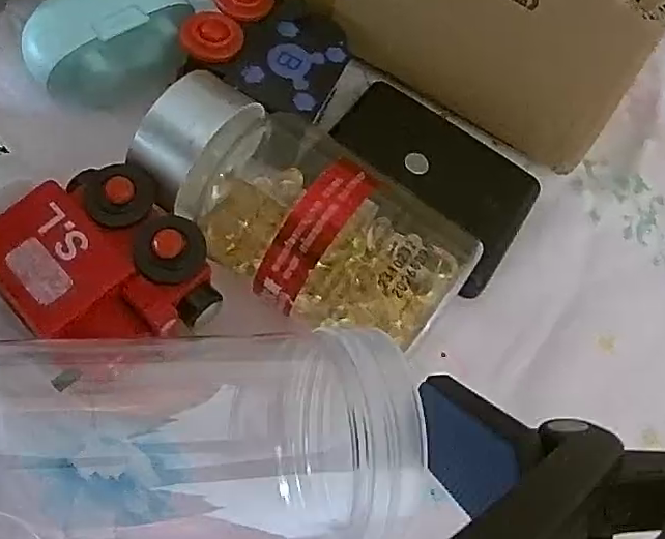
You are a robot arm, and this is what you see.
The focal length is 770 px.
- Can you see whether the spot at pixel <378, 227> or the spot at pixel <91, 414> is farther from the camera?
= spot at pixel <378, 227>
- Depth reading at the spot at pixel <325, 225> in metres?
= 0.184
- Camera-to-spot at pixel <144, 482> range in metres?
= 0.123
